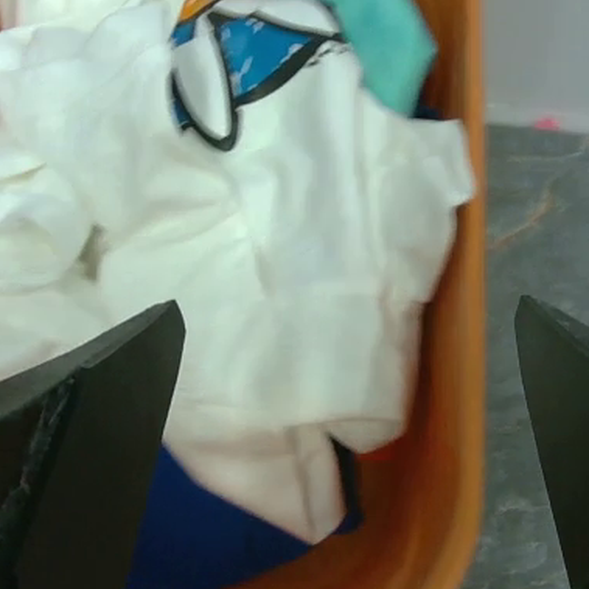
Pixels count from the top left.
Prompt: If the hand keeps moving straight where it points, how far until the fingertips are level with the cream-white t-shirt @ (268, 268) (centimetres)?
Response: 8.5 centimetres

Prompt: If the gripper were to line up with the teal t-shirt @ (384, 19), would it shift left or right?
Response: Right

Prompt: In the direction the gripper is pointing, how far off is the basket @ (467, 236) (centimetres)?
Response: 7.8 centimetres

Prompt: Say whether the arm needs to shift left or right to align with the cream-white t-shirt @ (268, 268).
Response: Left

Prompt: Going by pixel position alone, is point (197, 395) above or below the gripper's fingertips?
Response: Below

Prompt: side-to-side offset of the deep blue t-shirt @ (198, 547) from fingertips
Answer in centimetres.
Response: Left: 7.3 centimetres

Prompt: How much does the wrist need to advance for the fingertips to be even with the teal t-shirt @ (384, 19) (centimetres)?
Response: 21.9 centimetres

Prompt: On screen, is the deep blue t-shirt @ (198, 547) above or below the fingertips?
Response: Below

